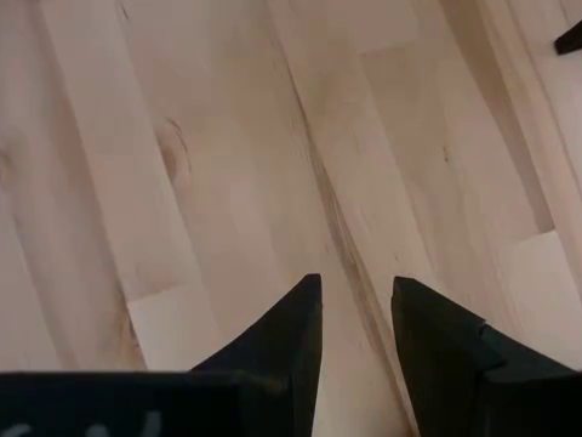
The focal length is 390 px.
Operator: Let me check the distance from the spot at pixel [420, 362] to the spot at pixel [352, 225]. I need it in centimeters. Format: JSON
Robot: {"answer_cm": 17.0}
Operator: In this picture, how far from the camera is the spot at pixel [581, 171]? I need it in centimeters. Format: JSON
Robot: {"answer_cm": 25.8}
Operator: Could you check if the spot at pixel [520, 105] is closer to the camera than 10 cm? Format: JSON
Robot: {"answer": false}
